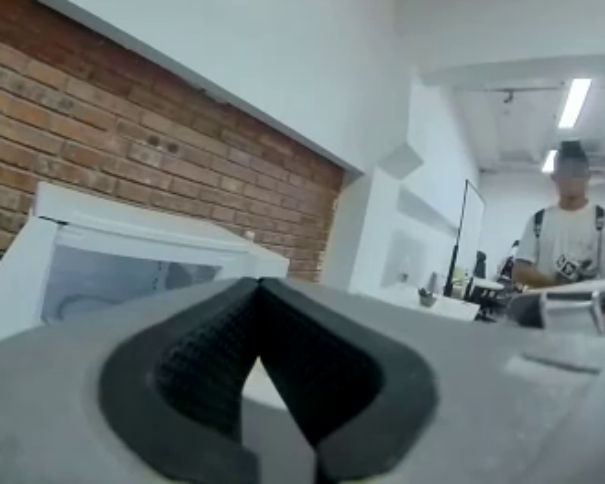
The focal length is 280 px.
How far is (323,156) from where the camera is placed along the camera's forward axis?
4.541 feet

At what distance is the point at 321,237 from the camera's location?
1646 millimetres

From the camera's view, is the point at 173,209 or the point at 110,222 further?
the point at 173,209

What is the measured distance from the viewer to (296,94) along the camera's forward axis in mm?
1013

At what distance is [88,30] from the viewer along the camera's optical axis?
48.5 centimetres

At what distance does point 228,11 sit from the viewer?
2.209 ft

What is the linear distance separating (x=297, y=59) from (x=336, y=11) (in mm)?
461

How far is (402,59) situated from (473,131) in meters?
3.69

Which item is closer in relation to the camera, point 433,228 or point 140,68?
point 140,68

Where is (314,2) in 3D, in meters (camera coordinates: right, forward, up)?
(0.092, 0.952, 1.067)

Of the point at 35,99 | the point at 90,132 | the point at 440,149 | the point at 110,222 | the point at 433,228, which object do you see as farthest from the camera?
the point at 433,228

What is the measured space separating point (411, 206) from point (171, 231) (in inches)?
97.66

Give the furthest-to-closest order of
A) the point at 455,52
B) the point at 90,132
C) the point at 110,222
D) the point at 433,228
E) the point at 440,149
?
the point at 433,228 → the point at 440,149 → the point at 455,52 → the point at 90,132 → the point at 110,222

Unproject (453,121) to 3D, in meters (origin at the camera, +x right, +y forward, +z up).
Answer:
(2.028, 3.213, 1.428)

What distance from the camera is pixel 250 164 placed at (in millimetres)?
1106

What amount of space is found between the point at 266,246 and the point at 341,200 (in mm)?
594

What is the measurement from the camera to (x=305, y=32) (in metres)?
0.96

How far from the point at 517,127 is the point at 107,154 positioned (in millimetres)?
5365

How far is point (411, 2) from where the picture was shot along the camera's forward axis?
146.8cm

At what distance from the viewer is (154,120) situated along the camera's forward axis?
2.450ft

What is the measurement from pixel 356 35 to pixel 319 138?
27.67 inches

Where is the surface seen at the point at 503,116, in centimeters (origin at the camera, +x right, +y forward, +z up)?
(314.2, 353.6, 165.9)

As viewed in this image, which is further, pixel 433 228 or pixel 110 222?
pixel 433 228
